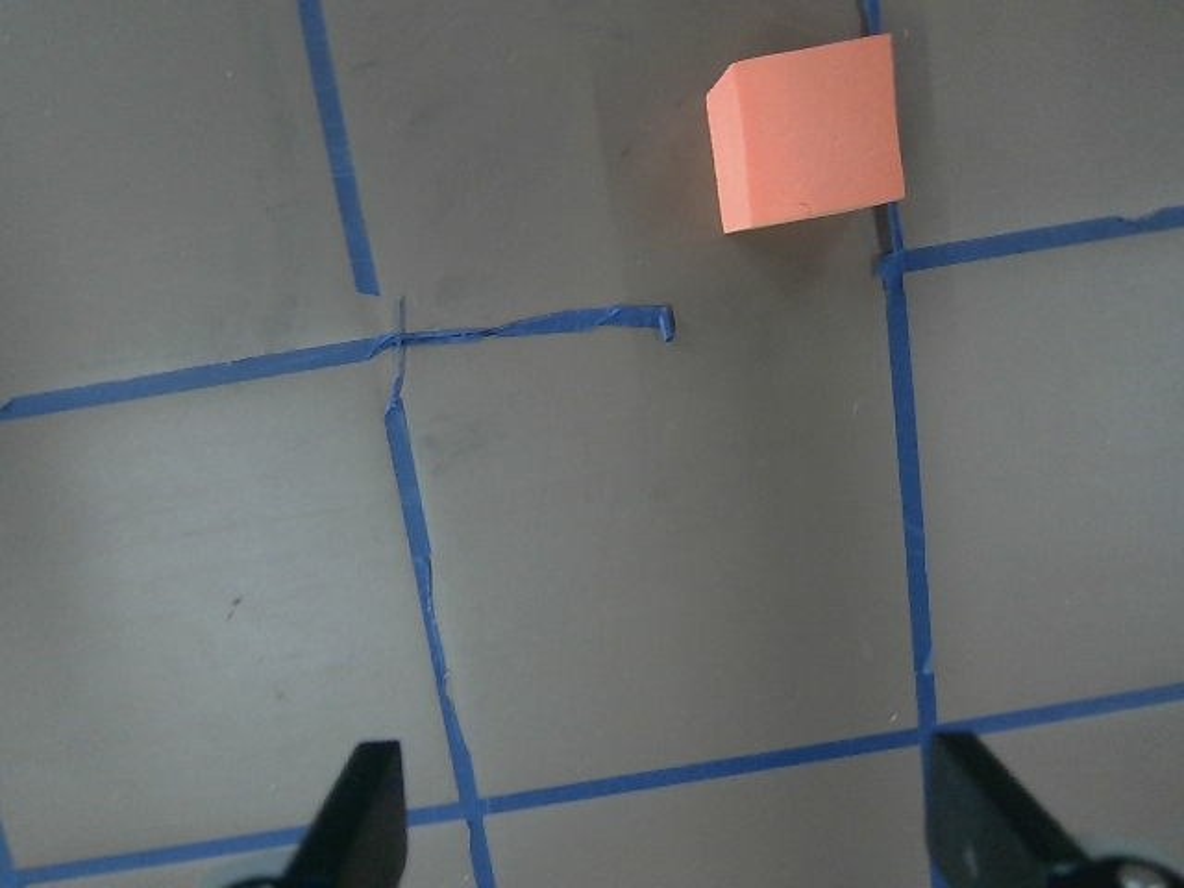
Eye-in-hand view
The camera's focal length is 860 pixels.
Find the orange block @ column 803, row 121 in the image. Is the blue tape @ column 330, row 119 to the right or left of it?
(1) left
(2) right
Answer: 1
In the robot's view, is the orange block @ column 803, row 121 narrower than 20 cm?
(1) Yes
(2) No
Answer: 1
